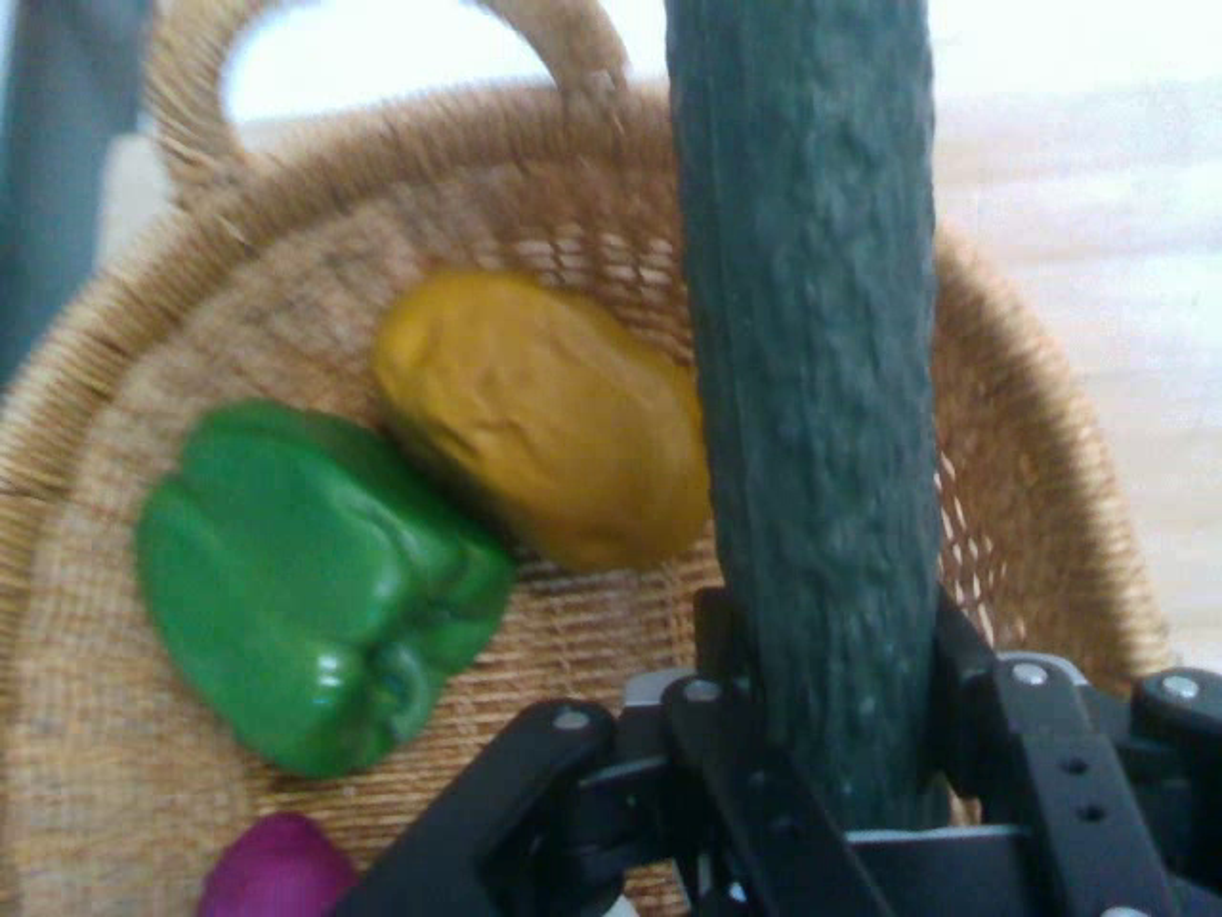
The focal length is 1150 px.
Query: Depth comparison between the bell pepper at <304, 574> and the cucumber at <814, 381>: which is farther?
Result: bell pepper
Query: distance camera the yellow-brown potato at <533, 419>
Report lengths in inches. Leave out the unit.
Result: 10.1
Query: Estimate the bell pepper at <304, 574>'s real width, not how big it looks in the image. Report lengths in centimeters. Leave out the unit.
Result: 8.1
